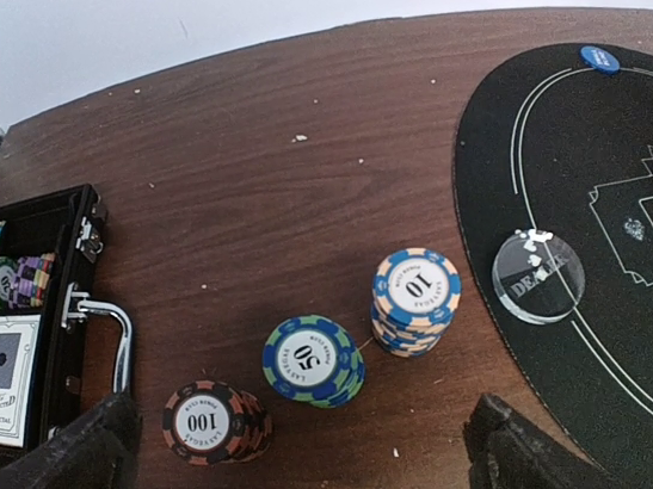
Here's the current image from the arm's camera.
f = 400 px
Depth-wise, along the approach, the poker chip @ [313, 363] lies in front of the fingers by 6.4 cm.
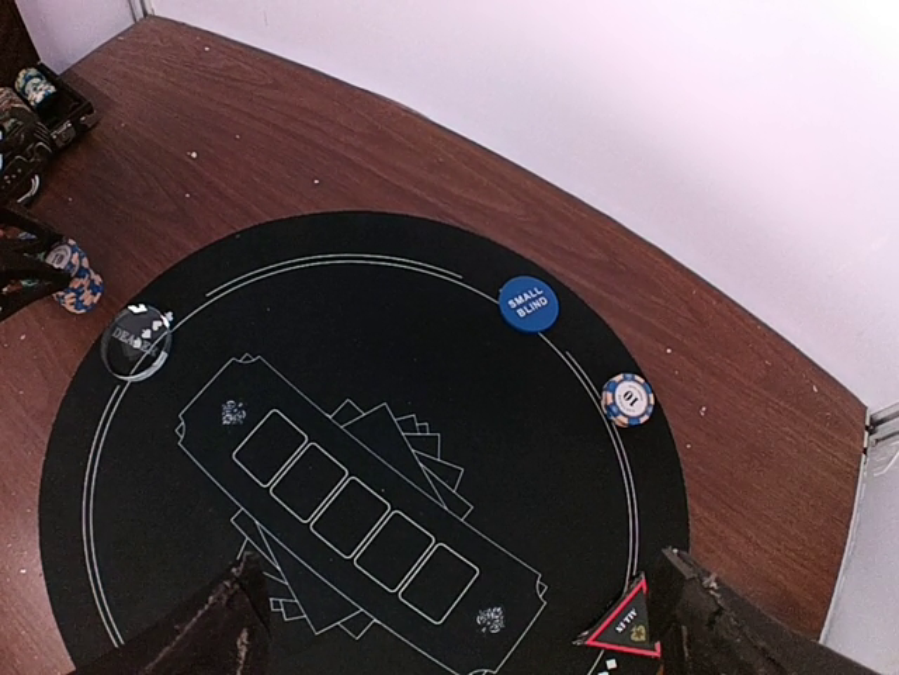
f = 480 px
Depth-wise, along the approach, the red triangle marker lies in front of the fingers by 10.0 cm.
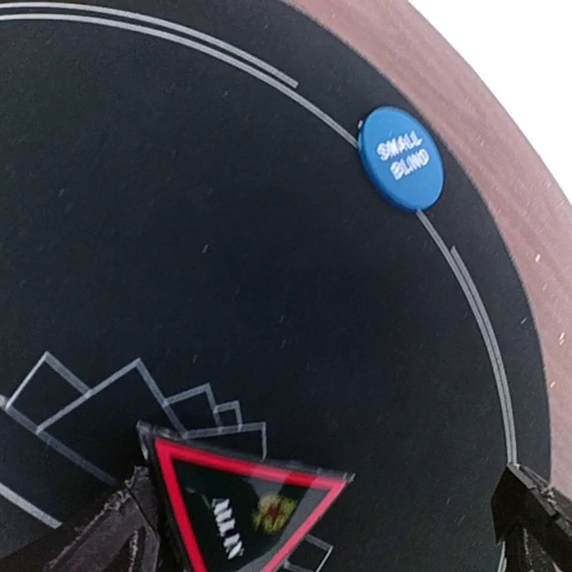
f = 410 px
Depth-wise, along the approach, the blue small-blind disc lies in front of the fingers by 11.4 cm.
